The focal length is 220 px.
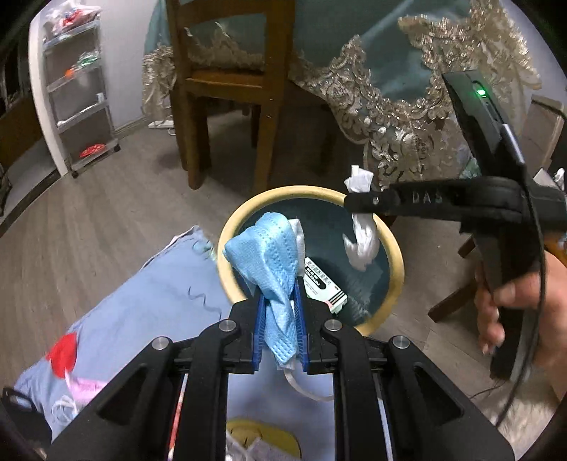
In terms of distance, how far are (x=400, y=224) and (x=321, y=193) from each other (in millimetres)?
515

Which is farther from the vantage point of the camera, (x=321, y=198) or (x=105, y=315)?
(x=321, y=198)

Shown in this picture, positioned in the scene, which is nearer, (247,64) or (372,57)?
(372,57)

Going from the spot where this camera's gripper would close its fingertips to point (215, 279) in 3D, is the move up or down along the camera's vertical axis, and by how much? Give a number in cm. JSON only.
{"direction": "down", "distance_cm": 2.7}

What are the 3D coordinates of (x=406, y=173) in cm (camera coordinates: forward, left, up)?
(30.4, -20.4, 9.5)

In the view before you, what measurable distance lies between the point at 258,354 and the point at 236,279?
19.4 cm

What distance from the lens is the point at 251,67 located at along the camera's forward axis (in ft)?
1.268

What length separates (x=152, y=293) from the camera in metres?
0.244

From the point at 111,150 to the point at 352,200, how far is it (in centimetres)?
134.4

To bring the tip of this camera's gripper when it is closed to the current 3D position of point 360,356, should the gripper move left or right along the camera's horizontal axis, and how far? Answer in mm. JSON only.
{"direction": "right", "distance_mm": 26}

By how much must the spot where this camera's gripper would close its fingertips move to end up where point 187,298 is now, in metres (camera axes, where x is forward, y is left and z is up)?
(0.113, 0.116, -0.047)

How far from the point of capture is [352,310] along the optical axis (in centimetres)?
39.9

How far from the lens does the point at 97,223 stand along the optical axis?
1.965 feet

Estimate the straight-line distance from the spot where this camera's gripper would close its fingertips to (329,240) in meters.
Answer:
0.319

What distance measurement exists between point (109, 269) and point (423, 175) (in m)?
0.800

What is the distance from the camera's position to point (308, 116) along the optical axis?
1307 mm

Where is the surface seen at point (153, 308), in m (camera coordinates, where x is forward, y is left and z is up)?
(0.233, 0.164, -0.098)

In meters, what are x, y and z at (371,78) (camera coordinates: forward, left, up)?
(0.253, -0.138, 0.235)

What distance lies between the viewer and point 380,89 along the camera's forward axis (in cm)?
25.5

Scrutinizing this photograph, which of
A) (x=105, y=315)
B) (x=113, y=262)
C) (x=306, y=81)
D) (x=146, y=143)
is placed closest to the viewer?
(x=105, y=315)

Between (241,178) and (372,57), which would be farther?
(241,178)

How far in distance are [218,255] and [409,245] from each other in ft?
2.126

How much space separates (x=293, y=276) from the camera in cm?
11.9

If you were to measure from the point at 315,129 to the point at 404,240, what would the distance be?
837 mm

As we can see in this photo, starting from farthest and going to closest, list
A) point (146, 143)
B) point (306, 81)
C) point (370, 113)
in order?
1. point (146, 143)
2. point (306, 81)
3. point (370, 113)

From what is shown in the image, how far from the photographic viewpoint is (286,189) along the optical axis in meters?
0.359

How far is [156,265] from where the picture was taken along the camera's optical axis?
0.273 metres
